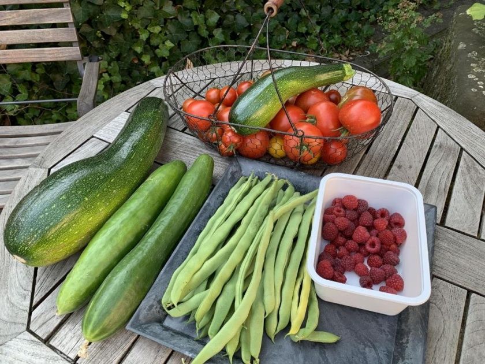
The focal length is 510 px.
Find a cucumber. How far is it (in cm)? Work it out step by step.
Position in the image: (147, 256)
Edges: (88, 340), (213, 161)
Apparent size = sqrt((213 - 88)^2 + (340 - 161)^2) = 218 px
True size ≈ 25.8 cm
Depth = focal length * true size / apparent size = 510 * 25.8 / 218 = 60.4 cm
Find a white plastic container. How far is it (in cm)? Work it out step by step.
Position in the image: (408, 249)
Edges: (358, 175), (392, 314)
Apparent size = sqrt((392 - 358)^2 + (314 - 175)^2) = 143 px
True size ≈ 16.8 cm
Depth = focal length * true size / apparent size = 510 * 16.8 / 143 = 59.9 cm
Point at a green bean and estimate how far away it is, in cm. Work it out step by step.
Position in the image: (237, 250)
Edges: (196, 319), (275, 183)
Apparent size = sqrt((275 - 196)^2 + (319 - 183)^2) = 157 px
True size ≈ 19.0 cm
Depth = focal length * true size / apparent size = 510 * 19.0 / 157 = 61.7 cm
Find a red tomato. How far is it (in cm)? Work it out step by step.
Position in the image: (359, 116)
Edges: (338, 117), (380, 115)
Apparent size = sqrt((380 - 338)^2 + (117 - 115)^2) = 42 px
True size ≈ 5.9 cm
Depth = focal length * true size / apparent size = 510 * 5.9 / 42 = 71.6 cm
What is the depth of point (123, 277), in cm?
58.6
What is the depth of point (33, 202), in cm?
65.8
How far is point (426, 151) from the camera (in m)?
0.822
